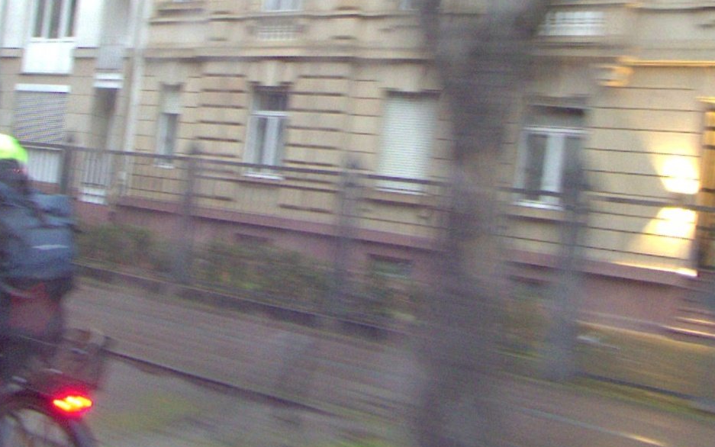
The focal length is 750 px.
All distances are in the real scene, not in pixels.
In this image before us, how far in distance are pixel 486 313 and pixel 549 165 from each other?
419 inches

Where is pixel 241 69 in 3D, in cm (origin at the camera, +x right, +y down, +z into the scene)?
(-270, -343, 1716)

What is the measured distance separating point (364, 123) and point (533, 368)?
28.3ft

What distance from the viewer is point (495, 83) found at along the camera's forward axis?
14.3ft

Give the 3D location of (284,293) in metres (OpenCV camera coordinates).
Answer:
(-1.17, 1.06, 11.85)

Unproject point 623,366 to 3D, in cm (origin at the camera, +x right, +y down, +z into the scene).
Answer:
(322, 168, 956)

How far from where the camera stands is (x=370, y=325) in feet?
30.3

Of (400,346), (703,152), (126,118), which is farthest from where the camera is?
(126,118)

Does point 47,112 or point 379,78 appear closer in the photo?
point 379,78

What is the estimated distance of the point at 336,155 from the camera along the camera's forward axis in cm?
1601

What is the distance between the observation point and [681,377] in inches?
367

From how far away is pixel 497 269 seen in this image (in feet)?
14.2

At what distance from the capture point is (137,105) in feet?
61.7

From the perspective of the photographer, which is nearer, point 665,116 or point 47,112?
point 665,116

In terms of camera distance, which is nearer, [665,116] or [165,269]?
[165,269]

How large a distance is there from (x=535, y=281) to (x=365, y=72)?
540 cm

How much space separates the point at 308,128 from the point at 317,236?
2269 millimetres

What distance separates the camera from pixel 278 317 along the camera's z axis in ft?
31.6

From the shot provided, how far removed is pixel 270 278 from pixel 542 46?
21.0ft

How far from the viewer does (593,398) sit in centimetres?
770

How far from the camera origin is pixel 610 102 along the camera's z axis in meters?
13.9

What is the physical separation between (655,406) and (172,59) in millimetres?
14033

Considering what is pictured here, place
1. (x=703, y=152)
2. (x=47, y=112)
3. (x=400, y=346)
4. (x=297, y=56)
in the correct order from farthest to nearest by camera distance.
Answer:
(x=47, y=112) > (x=297, y=56) > (x=703, y=152) > (x=400, y=346)
